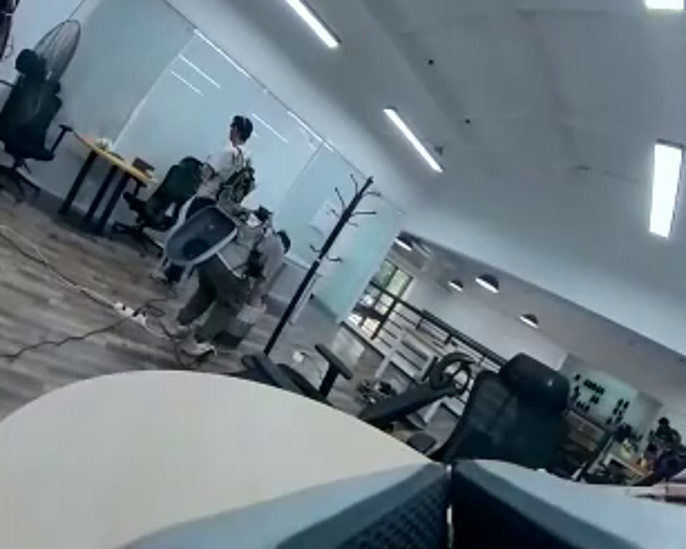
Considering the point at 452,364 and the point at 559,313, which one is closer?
the point at 452,364

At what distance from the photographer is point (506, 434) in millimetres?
1285

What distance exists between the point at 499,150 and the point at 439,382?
176.23 inches

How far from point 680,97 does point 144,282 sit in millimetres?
4825

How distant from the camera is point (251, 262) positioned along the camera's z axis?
7.836ft

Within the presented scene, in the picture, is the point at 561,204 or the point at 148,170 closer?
the point at 148,170

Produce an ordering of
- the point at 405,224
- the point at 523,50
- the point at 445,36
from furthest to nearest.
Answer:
the point at 405,224 > the point at 445,36 > the point at 523,50

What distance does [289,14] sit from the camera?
12.615ft

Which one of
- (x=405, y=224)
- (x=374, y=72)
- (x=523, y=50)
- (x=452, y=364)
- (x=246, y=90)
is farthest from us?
(x=405, y=224)

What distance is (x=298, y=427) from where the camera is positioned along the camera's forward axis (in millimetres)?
703

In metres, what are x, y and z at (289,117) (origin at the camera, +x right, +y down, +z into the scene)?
(-0.773, -2.068, 4.447)

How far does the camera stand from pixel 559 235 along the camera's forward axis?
12.918ft

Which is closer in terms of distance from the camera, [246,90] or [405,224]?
[246,90]

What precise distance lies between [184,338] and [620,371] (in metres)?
5.08

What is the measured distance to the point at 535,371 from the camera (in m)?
1.30

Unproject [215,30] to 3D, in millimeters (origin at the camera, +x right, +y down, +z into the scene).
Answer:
(-1625, -2794, 3595)

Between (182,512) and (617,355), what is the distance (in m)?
5.12

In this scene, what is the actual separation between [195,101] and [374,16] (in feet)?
7.28

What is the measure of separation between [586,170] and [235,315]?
13.489ft

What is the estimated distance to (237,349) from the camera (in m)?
2.89

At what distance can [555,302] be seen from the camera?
156.79 inches

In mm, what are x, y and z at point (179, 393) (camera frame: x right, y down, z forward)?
(-303, 208, 601)

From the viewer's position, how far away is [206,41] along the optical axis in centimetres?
360.3
